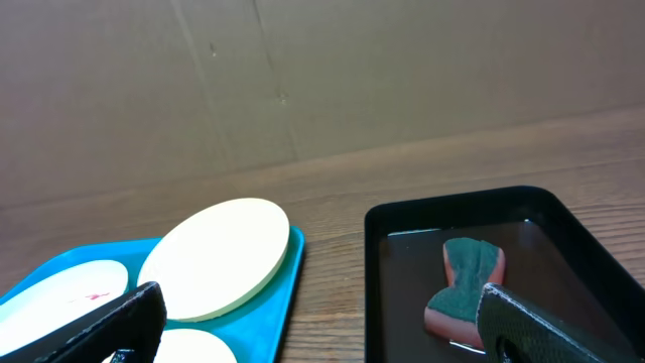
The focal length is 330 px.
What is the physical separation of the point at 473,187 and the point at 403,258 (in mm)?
166

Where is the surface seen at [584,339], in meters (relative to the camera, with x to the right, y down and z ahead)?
(0.050, 0.030, 0.062)

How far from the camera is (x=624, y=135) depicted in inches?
17.96

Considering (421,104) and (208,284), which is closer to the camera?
(208,284)

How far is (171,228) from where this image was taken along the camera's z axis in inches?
20.65

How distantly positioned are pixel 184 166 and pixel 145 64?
0.213m

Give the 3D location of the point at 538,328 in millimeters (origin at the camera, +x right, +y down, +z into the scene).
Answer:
(47, 32, 69)

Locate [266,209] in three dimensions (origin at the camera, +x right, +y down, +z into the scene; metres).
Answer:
(-0.070, 0.039, 0.434)

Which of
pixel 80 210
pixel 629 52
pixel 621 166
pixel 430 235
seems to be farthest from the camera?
pixel 80 210

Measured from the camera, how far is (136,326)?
0.081 m

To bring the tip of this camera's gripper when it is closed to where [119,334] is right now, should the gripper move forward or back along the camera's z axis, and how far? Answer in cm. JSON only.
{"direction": "back", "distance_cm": 2.1}

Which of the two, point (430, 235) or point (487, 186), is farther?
point (487, 186)

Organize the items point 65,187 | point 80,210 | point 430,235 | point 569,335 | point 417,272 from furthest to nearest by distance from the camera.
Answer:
point 65,187, point 80,210, point 430,235, point 417,272, point 569,335

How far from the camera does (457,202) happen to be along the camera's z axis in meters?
0.350

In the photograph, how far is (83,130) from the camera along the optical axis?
0.691 metres

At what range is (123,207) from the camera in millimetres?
650

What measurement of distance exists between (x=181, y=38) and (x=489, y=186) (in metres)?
0.554

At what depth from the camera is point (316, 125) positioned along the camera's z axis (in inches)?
24.32

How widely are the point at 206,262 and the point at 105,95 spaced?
46.2 cm

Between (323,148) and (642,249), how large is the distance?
464 mm

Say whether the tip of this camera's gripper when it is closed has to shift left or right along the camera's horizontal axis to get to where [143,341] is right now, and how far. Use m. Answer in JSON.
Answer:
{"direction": "left", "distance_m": 0.045}

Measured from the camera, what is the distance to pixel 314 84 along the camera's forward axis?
58.3cm

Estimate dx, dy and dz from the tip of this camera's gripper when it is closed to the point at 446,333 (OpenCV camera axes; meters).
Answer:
(0.098, 0.082, 0.153)

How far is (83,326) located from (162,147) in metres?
0.687

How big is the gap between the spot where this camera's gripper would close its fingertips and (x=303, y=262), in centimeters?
28.9

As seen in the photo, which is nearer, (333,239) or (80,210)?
(333,239)

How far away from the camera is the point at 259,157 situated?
0.666 metres
